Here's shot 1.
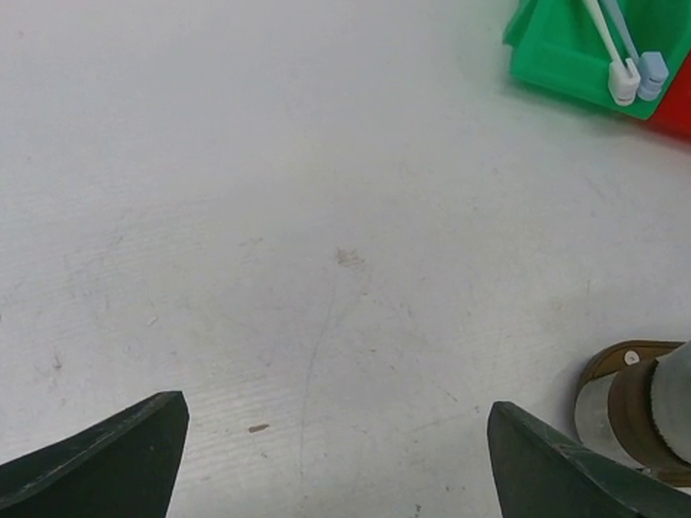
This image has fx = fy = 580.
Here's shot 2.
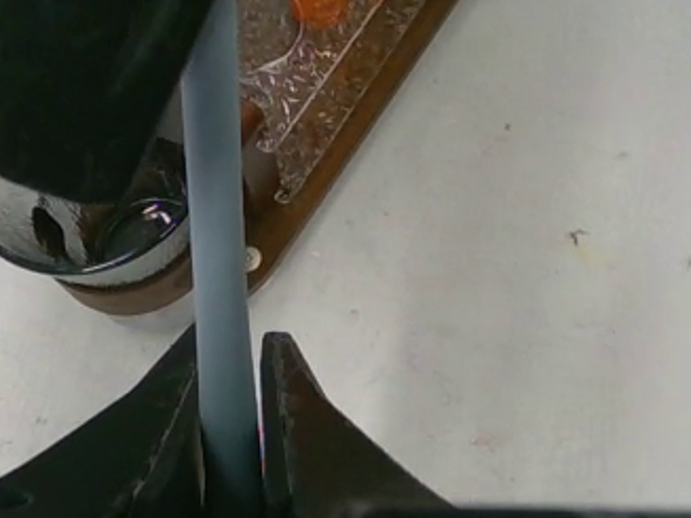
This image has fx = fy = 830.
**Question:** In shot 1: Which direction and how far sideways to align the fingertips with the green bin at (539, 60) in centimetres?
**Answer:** 13.8 cm to the right, approximately.

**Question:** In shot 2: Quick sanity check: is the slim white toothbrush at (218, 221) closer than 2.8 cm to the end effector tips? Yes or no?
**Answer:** No

